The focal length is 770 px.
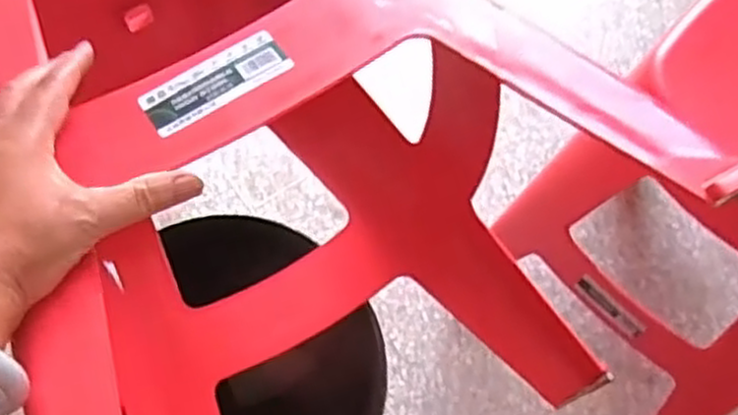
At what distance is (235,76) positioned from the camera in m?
0.428

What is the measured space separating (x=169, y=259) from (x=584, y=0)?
0.968 meters

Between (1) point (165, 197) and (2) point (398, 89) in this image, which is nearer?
(1) point (165, 197)

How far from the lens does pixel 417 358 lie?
3.463 ft

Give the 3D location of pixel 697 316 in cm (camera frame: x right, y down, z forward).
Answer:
(44.6, 15.1, 112.7)

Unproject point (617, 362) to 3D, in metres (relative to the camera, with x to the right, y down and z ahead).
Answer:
(0.327, 0.209, 1.079)

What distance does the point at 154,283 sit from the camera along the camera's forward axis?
2.296 ft

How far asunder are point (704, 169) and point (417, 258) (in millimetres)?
351

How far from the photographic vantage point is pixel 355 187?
0.743m

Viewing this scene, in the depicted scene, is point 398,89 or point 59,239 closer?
point 59,239

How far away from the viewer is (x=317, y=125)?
2.480 ft

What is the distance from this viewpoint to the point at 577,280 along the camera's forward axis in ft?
3.008

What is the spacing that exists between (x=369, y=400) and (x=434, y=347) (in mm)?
376

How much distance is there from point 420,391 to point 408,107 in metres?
0.471

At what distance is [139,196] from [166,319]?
0.344 metres

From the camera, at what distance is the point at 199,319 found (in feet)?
2.286

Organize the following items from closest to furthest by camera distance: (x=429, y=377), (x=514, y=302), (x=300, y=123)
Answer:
(x=514, y=302)
(x=300, y=123)
(x=429, y=377)

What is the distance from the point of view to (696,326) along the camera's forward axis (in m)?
1.124

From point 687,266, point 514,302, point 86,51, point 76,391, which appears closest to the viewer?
point 76,391

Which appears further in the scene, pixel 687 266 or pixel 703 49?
pixel 687 266

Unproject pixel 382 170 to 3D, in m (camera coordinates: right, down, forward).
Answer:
(0.010, -0.034, 0.728)

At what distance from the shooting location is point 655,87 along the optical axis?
0.721m

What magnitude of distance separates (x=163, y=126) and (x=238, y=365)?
13.06 inches
